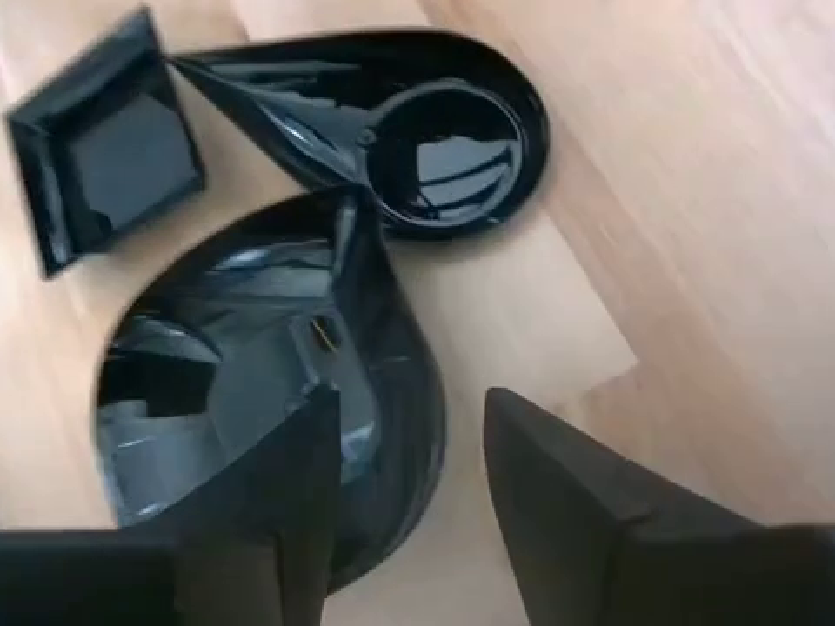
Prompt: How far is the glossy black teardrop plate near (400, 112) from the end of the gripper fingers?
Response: 7.1 centimeters

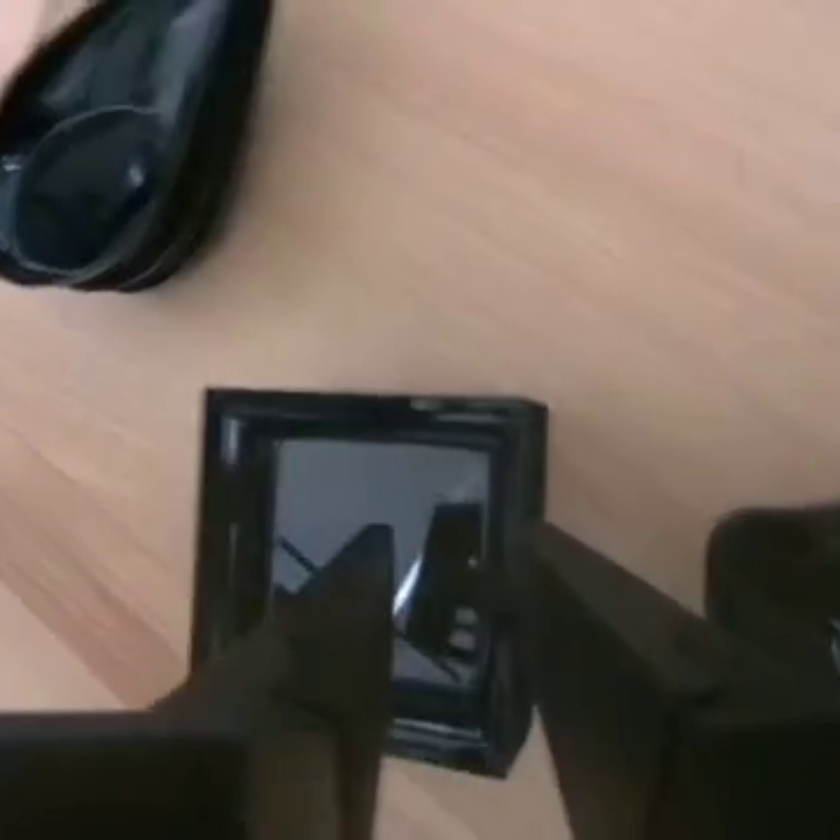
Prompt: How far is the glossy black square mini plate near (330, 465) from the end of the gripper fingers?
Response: 3.8 centimeters

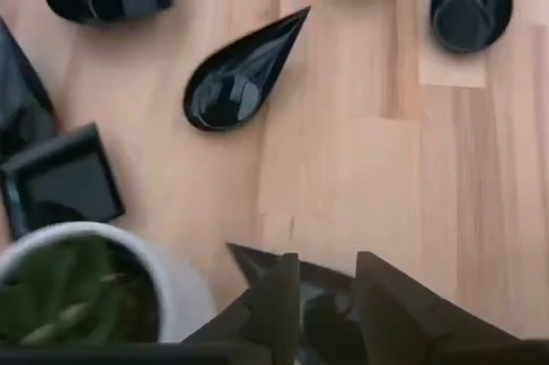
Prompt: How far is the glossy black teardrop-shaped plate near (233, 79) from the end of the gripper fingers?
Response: 15.5 centimeters

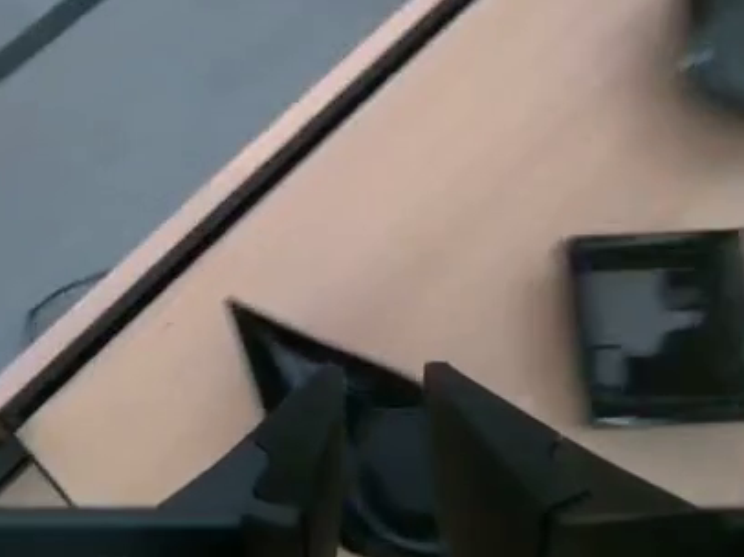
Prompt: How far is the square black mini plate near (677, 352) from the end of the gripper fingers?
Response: 12.8 centimeters

